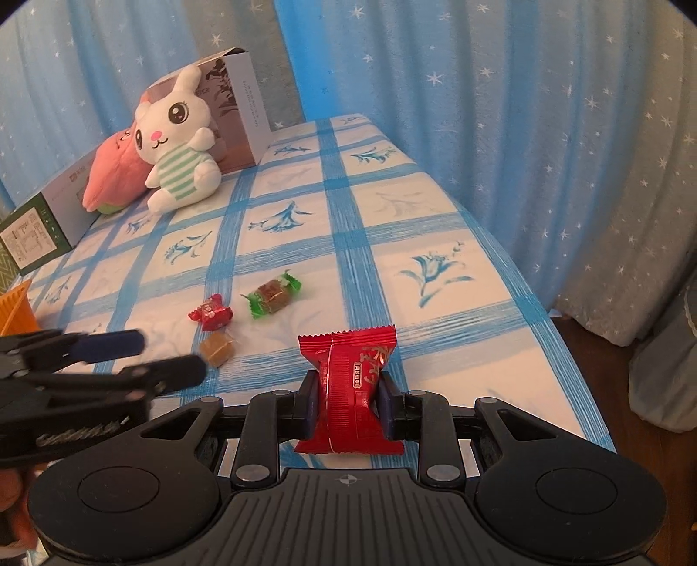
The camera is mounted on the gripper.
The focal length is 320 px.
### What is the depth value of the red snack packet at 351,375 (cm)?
13.1

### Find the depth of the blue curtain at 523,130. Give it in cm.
53.6

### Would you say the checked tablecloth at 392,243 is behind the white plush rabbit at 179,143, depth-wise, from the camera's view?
no

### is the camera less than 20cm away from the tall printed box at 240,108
no

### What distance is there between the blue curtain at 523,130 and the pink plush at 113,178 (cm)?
77.1

